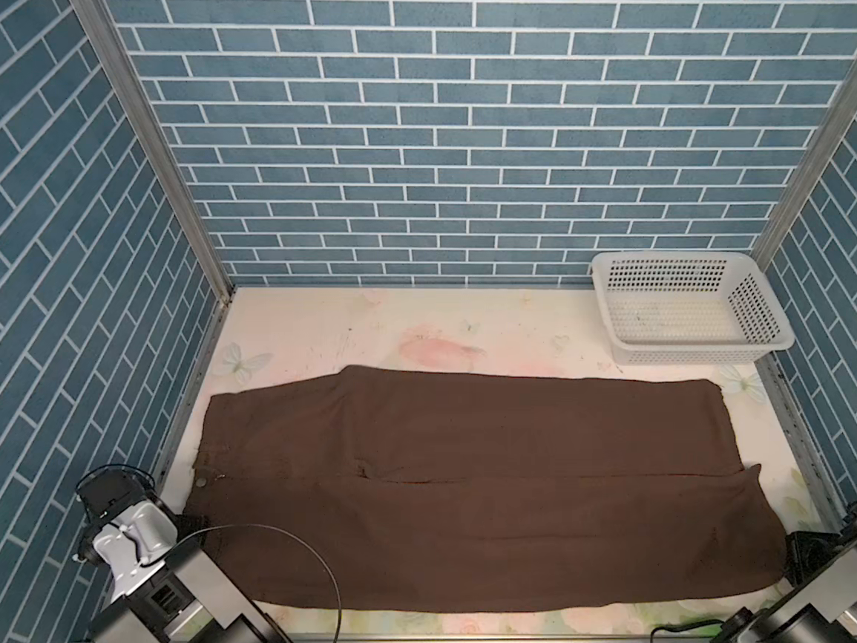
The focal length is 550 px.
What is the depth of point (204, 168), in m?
1.033
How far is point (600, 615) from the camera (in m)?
0.806
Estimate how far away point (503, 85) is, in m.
0.913
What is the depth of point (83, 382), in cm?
81.2
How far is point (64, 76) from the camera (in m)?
0.767
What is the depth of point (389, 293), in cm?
122.5
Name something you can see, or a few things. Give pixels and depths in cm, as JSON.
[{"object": "white plastic basket", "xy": [657, 307], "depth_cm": 120.0}, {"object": "brown trousers", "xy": [369, 488], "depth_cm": 90.9}]
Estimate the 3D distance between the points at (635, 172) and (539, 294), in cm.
33.3
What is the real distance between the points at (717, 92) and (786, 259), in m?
0.401
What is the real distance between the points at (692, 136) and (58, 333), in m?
1.073
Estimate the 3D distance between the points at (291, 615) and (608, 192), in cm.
91.9
